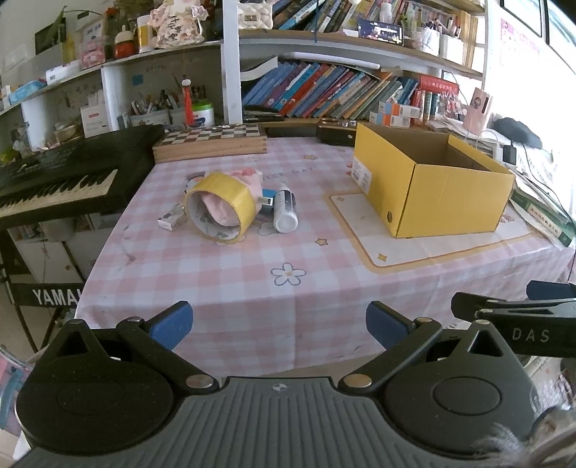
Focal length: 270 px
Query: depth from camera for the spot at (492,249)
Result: 35 centimeters
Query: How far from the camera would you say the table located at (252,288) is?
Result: 30 centimeters
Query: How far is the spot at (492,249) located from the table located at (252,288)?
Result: 39 centimeters
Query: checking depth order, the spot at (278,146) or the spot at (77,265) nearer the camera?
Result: the spot at (278,146)
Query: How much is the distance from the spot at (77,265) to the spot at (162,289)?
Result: 108 centimeters
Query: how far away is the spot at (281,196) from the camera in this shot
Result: 40 centimeters
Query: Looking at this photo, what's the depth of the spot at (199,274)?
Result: 31 centimeters
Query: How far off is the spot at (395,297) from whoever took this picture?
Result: 32 centimeters
